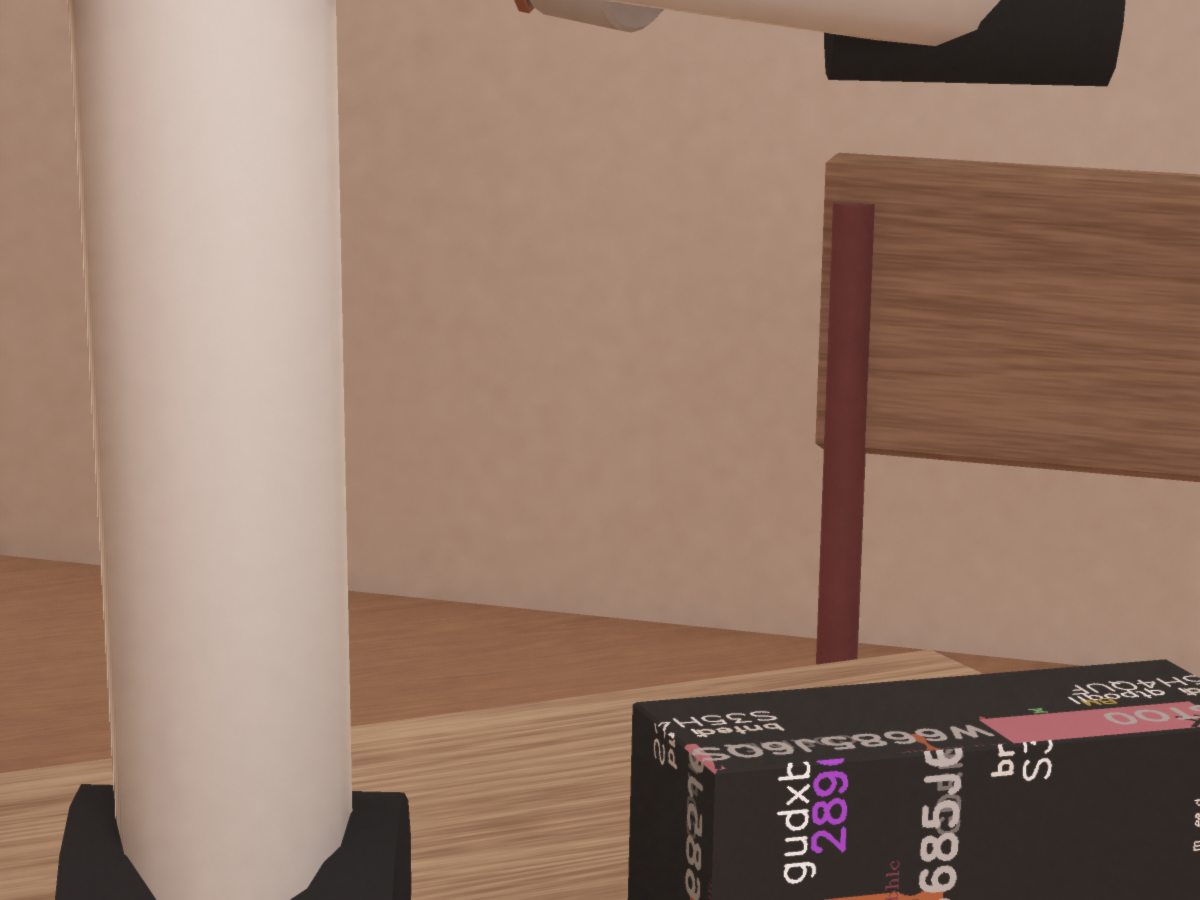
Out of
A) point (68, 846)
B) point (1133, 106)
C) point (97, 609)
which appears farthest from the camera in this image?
point (97, 609)

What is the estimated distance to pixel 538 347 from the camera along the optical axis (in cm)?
420.3

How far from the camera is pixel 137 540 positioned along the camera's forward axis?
83.3 centimetres

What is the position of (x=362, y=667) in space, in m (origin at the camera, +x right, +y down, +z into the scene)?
(-0.285, 0.261, 4.006)

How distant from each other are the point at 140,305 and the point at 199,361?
19 millimetres

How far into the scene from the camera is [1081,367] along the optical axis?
7.103 feet

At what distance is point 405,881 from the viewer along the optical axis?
3.059 feet

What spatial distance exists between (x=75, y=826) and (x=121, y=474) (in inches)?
4.64

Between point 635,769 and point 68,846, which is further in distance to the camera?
point 68,846

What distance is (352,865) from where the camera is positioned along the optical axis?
0.886 meters

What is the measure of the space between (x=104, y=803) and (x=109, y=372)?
5.65 inches

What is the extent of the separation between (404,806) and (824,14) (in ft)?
0.854

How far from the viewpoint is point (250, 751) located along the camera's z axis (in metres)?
0.856

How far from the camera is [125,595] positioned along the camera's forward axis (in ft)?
2.775

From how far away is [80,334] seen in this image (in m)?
4.387

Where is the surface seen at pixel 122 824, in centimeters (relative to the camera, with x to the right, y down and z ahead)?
(-12.6, 9.9, 88.4)

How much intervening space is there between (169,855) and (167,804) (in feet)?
0.052

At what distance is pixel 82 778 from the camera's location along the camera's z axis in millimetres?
1355

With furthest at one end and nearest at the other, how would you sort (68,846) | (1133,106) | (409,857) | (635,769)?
1. (1133,106)
2. (409,857)
3. (68,846)
4. (635,769)

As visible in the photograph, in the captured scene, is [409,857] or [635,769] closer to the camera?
[635,769]

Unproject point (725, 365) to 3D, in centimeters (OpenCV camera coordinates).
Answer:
(15.5, -10.5, 413.6)

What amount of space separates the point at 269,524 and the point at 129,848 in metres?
0.111

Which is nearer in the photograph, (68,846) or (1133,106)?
(68,846)
